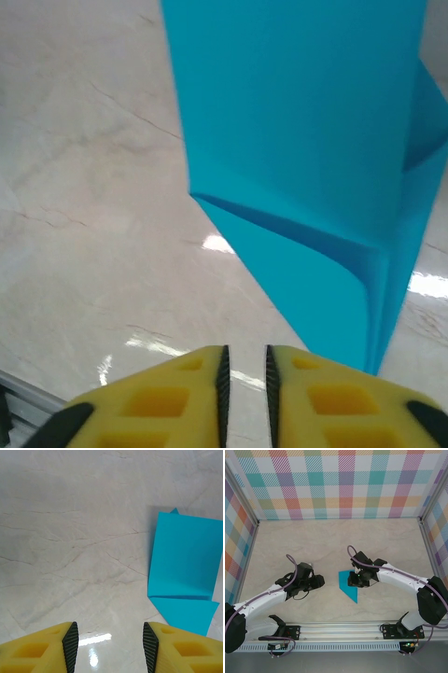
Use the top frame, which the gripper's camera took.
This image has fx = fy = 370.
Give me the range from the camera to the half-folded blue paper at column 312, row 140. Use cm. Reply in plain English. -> The distance from the camera to the half-folded blue paper at column 312, row 140 is 14.0cm.
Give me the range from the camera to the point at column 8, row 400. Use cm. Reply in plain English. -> The distance from the camera to the point at column 8, row 400 is 33.7cm.
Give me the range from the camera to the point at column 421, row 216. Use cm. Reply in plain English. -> The distance from the camera to the point at column 421, row 216 is 13.0cm.
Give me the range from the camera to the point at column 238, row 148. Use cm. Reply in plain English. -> The distance from the camera to the point at column 238, row 148 is 15.6cm.
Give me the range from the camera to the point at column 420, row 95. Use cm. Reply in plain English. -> The distance from the camera to the point at column 420, row 95 is 11.9cm.
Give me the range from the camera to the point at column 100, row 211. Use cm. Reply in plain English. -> The distance from the camera to the point at column 100, row 211 is 20.6cm.
